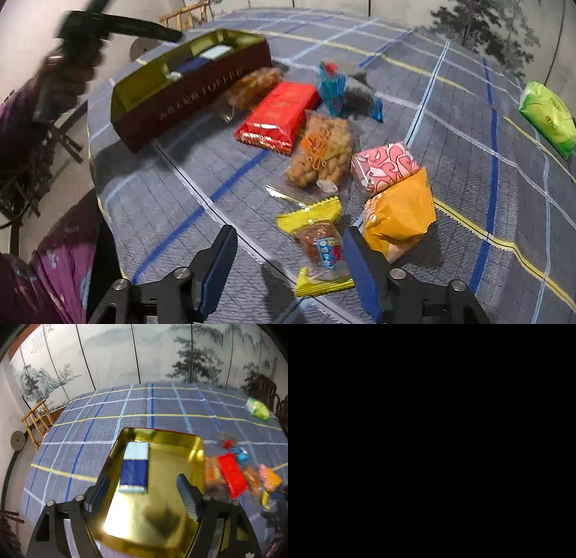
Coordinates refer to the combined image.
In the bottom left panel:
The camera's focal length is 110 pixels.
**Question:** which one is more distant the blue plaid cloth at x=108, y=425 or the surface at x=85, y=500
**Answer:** the blue plaid cloth at x=108, y=425

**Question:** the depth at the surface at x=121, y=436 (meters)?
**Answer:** 0.240 meters

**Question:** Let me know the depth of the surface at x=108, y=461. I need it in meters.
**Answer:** 0.205 meters

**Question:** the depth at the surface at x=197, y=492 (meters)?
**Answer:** 0.079 meters

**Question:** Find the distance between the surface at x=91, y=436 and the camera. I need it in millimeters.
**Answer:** 314 millimeters

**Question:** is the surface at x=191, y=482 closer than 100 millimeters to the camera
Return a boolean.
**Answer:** false

